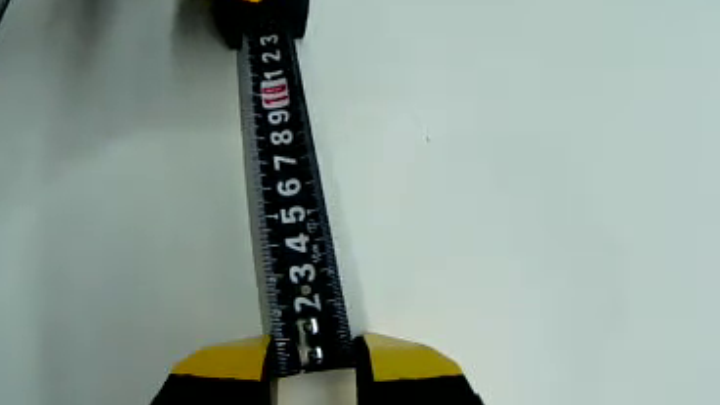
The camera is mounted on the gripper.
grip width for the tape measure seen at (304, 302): 1.0 inches
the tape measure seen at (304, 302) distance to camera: 4.6 inches
